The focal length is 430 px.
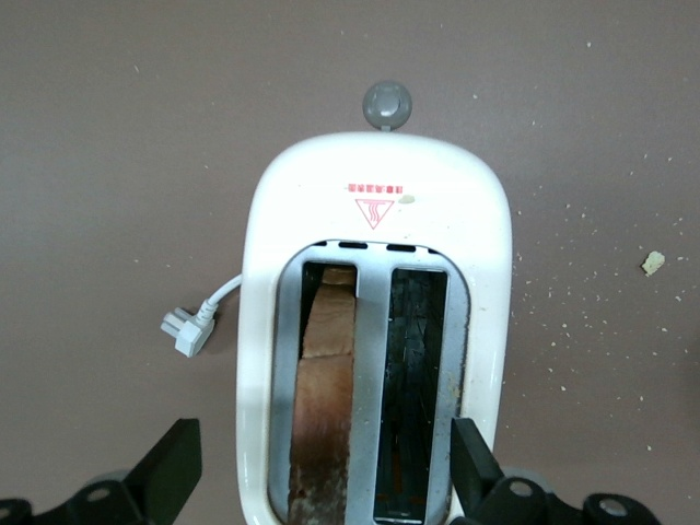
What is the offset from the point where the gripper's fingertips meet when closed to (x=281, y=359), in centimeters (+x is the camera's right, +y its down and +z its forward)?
(-2.5, -1.8, 4.1)

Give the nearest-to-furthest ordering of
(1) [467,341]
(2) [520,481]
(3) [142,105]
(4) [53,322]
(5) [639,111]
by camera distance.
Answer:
(2) [520,481] < (1) [467,341] < (5) [639,111] < (3) [142,105] < (4) [53,322]

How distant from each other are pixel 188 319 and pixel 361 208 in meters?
0.217

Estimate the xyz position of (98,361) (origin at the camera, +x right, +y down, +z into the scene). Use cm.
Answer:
(-23.2, 8.6, 38.1)

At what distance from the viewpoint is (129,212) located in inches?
14.35

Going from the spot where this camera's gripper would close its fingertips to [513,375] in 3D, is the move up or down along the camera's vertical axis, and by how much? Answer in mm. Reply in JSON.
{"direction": "down", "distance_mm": 30}

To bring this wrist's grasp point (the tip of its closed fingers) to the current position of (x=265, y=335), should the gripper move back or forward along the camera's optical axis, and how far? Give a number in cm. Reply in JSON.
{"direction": "forward", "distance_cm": 3.7}

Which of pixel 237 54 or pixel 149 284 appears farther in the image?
pixel 149 284

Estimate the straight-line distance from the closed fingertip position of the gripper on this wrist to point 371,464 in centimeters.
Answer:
5.9

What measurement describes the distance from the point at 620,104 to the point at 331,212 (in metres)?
0.278

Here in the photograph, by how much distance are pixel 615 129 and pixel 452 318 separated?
0.248m

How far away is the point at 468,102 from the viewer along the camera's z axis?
0.337 meters

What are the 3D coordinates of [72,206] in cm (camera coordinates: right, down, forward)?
(-24.6, -5.3, 36.7)

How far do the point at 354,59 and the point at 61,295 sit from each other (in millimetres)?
328

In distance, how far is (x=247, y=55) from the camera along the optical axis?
1.127ft

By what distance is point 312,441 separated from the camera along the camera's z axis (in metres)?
0.132

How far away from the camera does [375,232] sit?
192 millimetres

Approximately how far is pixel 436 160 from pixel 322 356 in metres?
0.100

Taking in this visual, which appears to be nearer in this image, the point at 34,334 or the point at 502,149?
the point at 502,149

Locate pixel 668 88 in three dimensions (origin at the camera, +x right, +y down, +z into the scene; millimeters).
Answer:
(244, -139, 325)

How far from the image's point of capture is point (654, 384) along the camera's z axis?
351 millimetres

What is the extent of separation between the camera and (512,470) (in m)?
0.367

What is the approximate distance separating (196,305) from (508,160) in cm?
28.9

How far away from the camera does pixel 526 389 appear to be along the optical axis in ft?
1.177

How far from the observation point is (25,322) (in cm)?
38.2

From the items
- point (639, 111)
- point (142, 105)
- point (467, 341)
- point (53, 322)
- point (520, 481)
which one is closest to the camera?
point (520, 481)

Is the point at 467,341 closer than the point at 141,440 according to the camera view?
Yes
